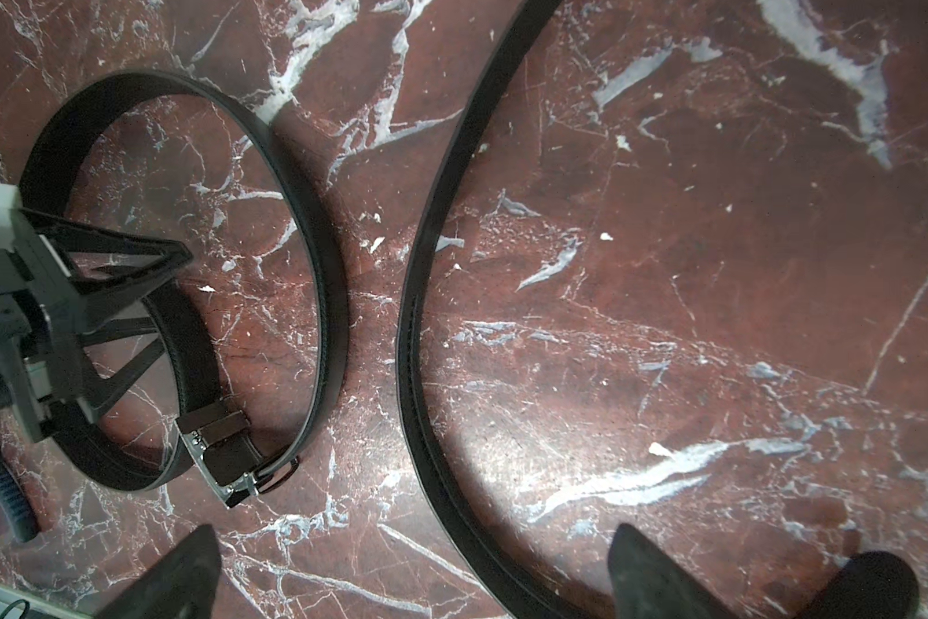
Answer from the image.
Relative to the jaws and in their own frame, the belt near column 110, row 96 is 22.2 cm left, 9.8 cm up and 25.7 cm forward.
